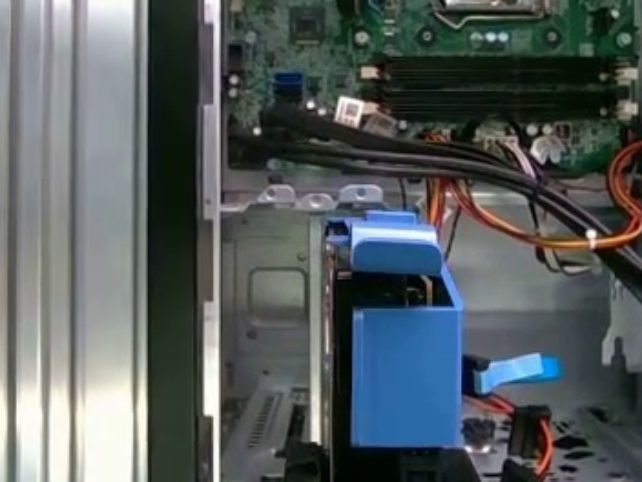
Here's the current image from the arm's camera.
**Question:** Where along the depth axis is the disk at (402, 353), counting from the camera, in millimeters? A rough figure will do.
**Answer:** about 133 mm

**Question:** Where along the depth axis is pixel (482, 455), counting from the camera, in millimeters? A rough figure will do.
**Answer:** about 369 mm

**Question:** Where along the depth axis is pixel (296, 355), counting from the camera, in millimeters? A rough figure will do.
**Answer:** about 448 mm

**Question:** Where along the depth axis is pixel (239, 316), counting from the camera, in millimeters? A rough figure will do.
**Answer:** about 446 mm

